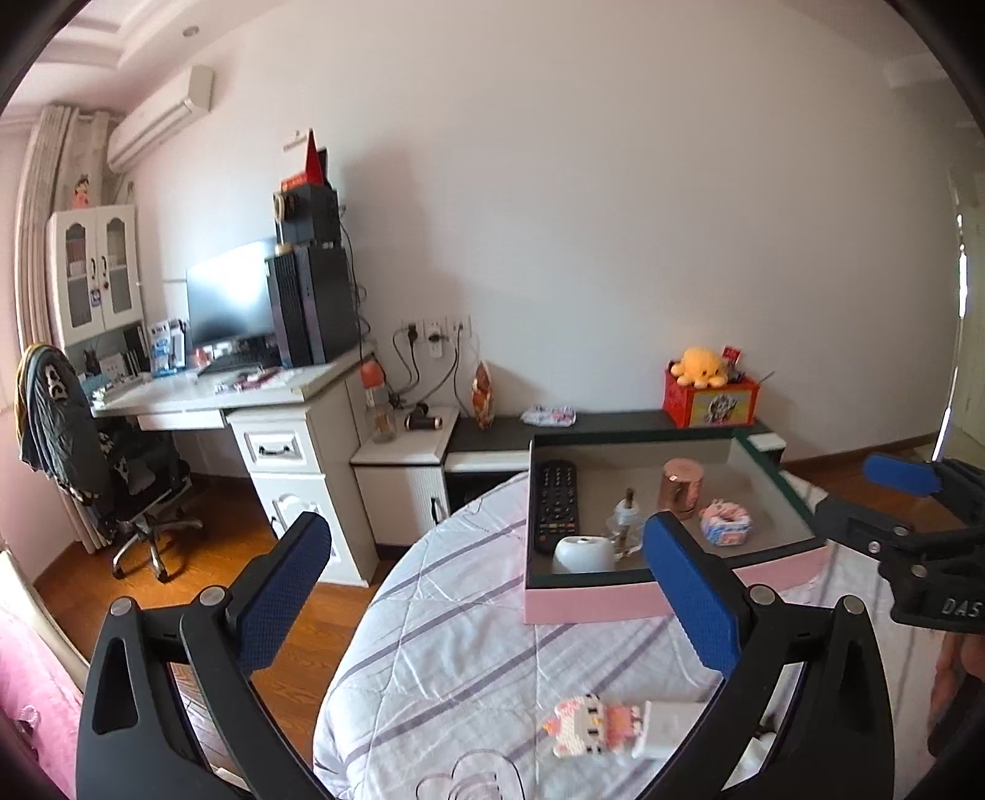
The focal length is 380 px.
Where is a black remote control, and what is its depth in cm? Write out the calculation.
Location: (556, 505)
Opposite edges: (535, 507), (578, 507)
Size in the image = 578 − 535 = 43 px
True size ≈ 4.6 cm
Distance from the camera = focal length × true size ÷ size in the image = 380 × 4.6 ÷ 43 = 40.7 cm
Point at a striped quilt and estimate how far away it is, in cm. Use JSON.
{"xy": [444, 647], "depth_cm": 25.0}
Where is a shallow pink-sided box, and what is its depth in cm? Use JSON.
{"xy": [591, 600], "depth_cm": 25.2}
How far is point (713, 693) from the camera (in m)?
0.17
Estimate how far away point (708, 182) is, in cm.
106.3
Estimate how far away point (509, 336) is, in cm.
135.5
